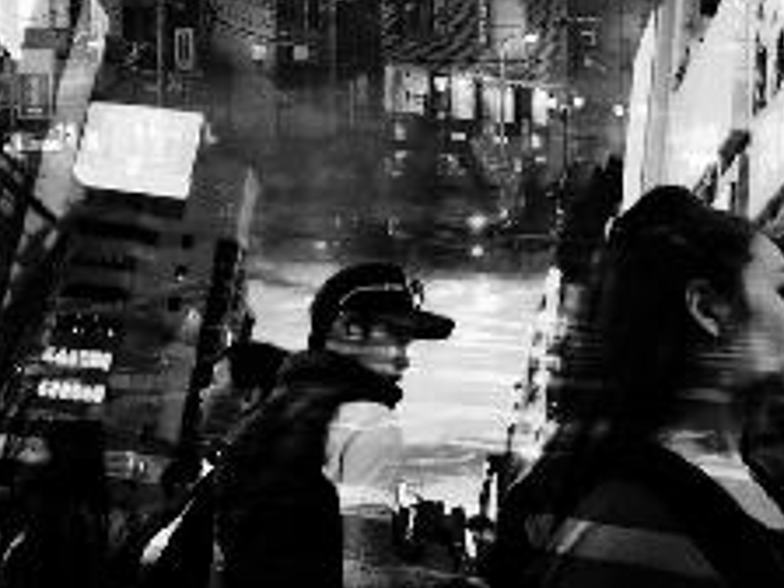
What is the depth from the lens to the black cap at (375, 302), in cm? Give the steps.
Opposite edges: (307, 333), (455, 324)
Actual size parallel to the image plane ≈ 27.5 cm
Size in the image = √((455 - 307)² + (333 - 324)²) = 148 px
Focal length ≈ 2320 px
Depth = focal length × actual size / size in the image = 2320 × 27.5 / 148 = 431.1 cm
